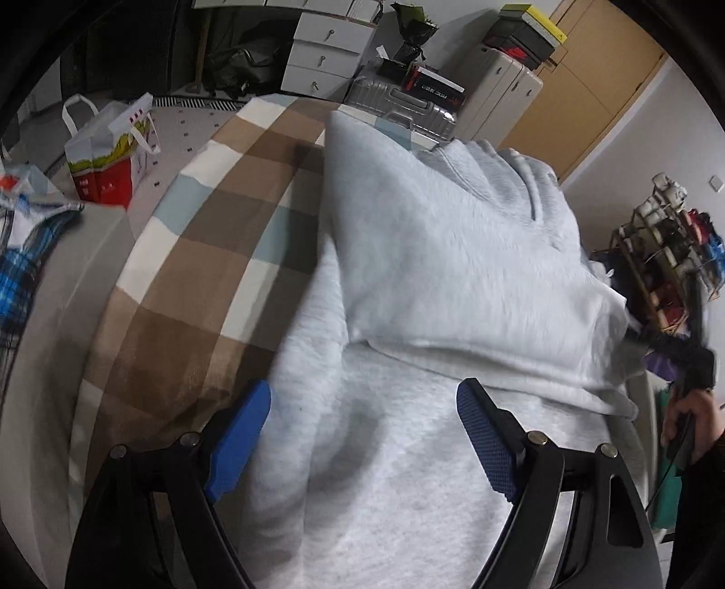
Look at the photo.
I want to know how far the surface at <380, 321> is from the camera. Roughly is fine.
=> The depth is 0.13 m.
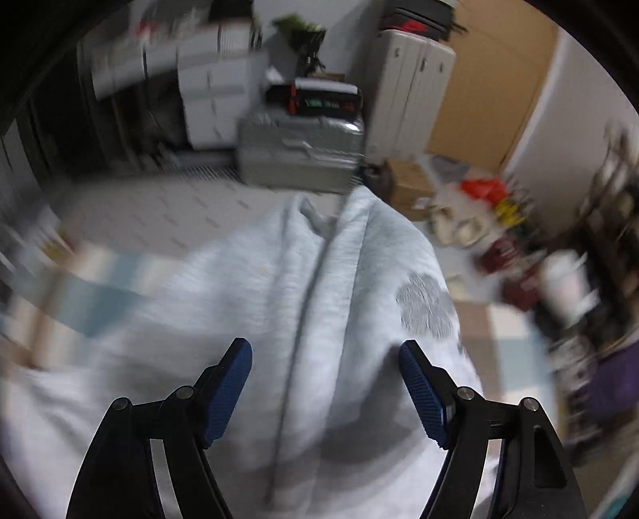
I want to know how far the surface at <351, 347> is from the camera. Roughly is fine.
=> The depth is 0.13 m.
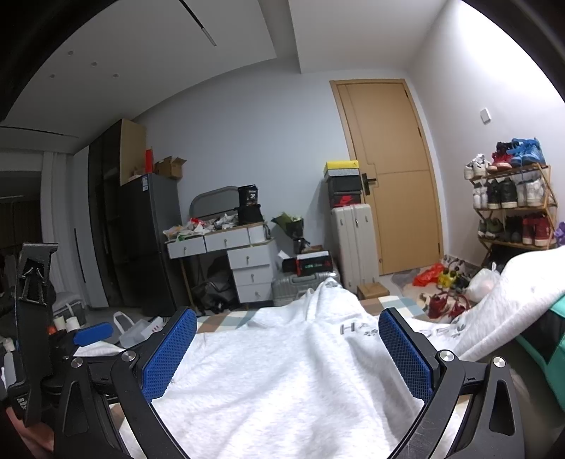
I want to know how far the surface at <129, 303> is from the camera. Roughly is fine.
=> The depth is 1.81 m.
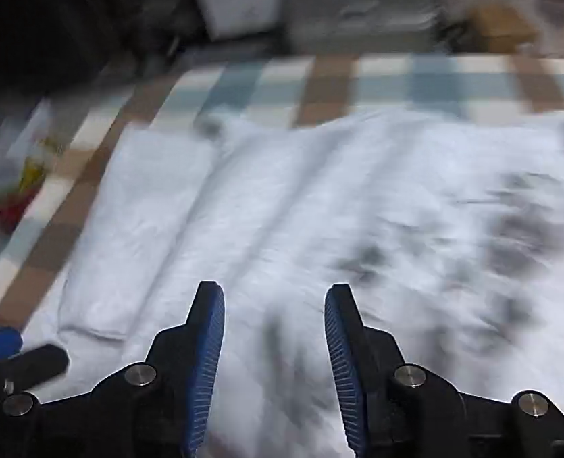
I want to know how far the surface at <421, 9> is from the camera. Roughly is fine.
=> The depth is 0.98 m.
